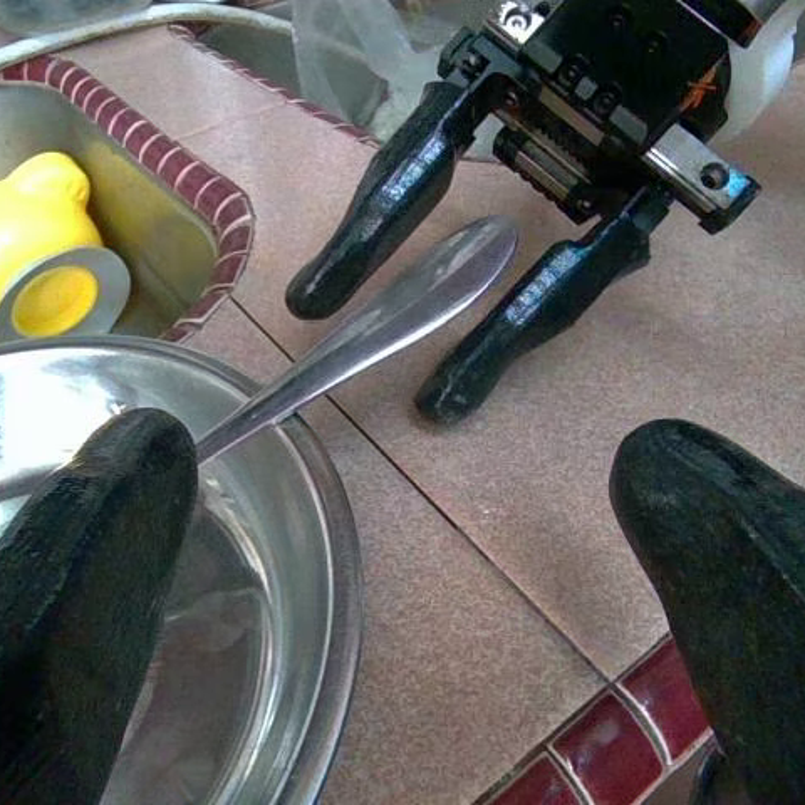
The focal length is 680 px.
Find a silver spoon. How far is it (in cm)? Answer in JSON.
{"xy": [460, 269], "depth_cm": 15.7}
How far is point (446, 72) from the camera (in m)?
0.186
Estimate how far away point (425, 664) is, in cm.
13.7
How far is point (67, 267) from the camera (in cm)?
39.4
